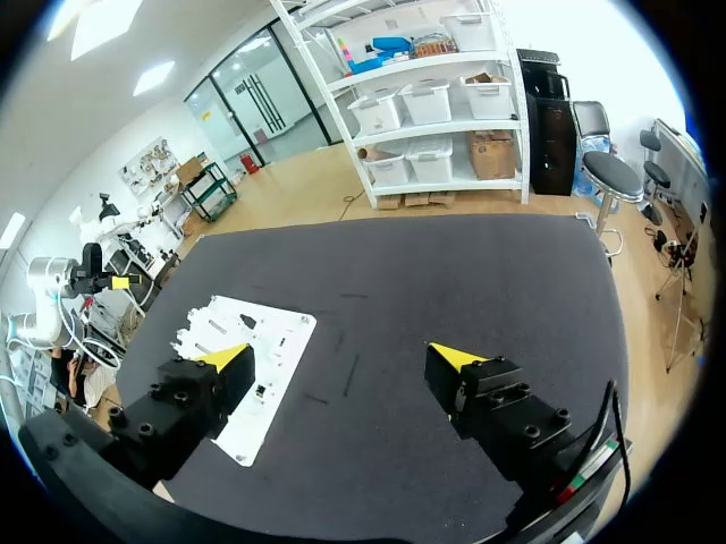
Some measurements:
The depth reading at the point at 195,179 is 9.3ft.
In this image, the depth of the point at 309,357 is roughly 1.0ft.
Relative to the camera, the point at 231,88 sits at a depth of 8.4ft.
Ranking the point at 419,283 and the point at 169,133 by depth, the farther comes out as the point at 169,133.
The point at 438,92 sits 3.1ft from the camera.
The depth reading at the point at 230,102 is 9.0ft.
